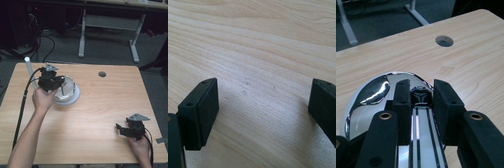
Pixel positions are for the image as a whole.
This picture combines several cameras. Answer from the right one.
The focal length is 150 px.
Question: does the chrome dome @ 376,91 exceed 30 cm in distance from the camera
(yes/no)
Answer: no

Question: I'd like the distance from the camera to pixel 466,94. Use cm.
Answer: 32.2

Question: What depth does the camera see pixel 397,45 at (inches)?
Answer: 15.3

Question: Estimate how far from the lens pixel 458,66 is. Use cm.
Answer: 36.8

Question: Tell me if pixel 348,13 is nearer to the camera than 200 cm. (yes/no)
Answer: yes

